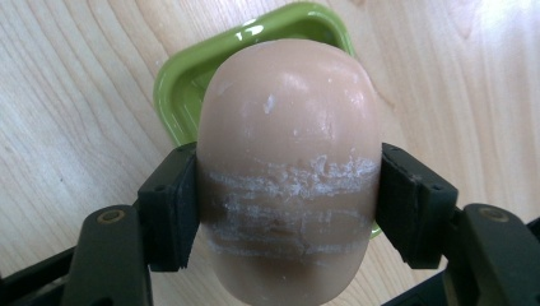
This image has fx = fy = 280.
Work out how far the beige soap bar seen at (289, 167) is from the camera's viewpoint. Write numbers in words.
Seven centimetres

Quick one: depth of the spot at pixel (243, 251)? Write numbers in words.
Eight centimetres

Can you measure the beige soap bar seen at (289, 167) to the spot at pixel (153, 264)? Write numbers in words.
Four centimetres

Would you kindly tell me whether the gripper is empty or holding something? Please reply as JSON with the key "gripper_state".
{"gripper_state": "holding something"}

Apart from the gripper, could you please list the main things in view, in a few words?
Smooth tan oval object, green dish, wood-grain surface

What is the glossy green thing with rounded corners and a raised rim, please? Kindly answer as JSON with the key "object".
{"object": "dish"}

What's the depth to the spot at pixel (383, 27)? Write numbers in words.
Seventeen centimetres

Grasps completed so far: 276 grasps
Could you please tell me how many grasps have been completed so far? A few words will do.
276 grasps

